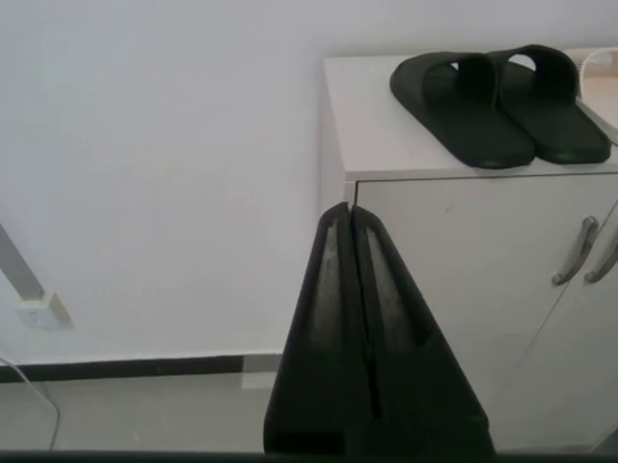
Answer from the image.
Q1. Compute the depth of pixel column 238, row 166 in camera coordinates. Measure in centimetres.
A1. 57.3 cm

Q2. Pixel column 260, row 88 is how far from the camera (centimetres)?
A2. 50.9 cm

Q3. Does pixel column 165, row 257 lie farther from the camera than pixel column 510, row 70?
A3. yes

